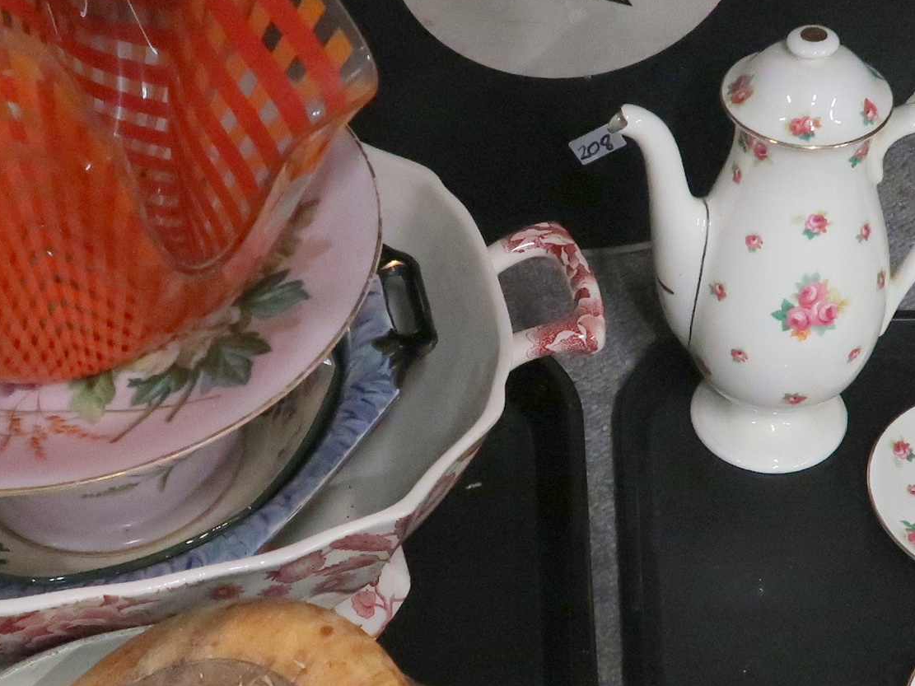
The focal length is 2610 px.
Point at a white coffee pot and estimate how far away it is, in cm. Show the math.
Location: (787, 245)
Opposite edges: (746, 469), (828, 29)
Span in the image = sqrt((828 - 746)^2 + (469 - 29)^2) = 448 px
Actual span ≈ 18.3 cm
Depth = focal length * actual span / span in the image = 2610 * 18.3 / 448 = 106.6 cm
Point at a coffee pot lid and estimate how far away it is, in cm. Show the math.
Location: (805, 91)
Opposite edges: (724, 87), (889, 96)
Span in the image = sqrt((889 - 724)^2 + (96 - 87)^2) = 165 px
Actual span ≈ 6.5 cm
Depth = focal length * actual span / span in the image = 2610 * 6.5 / 165 = 102.8 cm
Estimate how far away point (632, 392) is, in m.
1.183
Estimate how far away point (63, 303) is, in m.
0.884
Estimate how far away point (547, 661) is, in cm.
108.0
